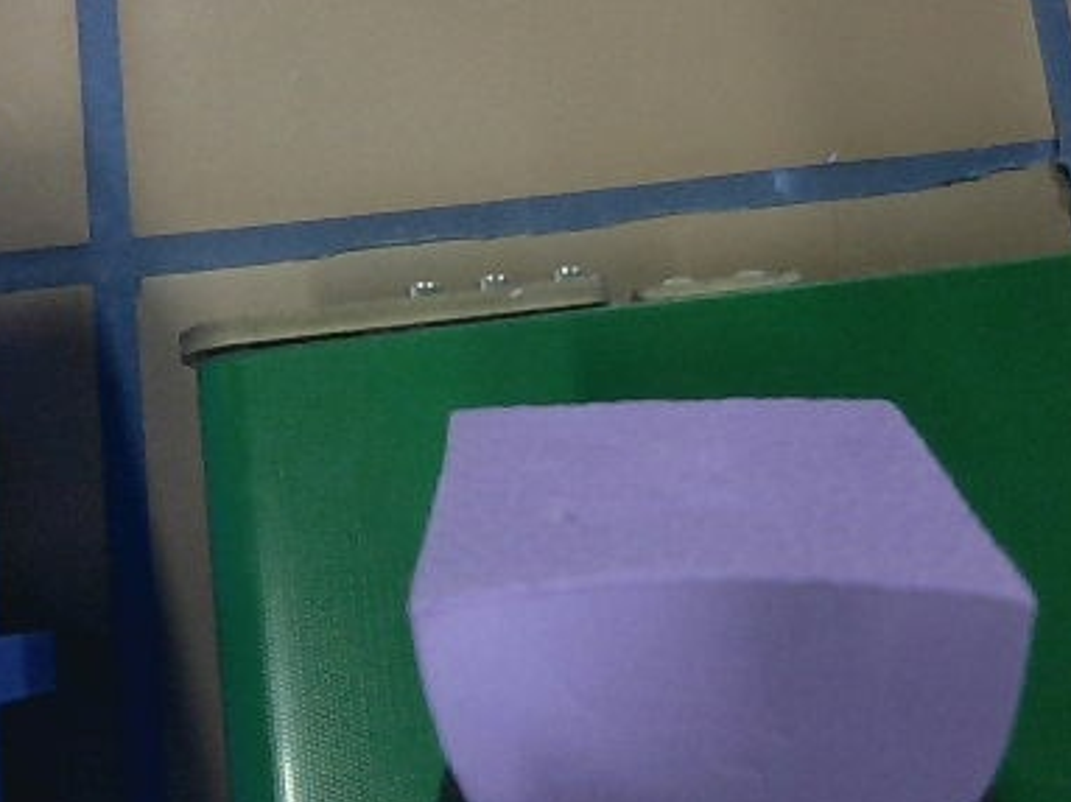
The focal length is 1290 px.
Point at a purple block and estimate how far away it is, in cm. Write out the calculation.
Pixel: (720, 632)
Opposite edges: (429, 698), (1016, 698)
Span in pixels = 1016 − 429 = 587 px
Actual span ≈ 5.7 cm
Depth = focal length × actual span ÷ span in pixels = 1290 × 5.7 ÷ 587 = 12.5 cm
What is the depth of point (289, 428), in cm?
24.0
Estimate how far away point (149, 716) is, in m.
0.291
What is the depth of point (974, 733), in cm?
12.3
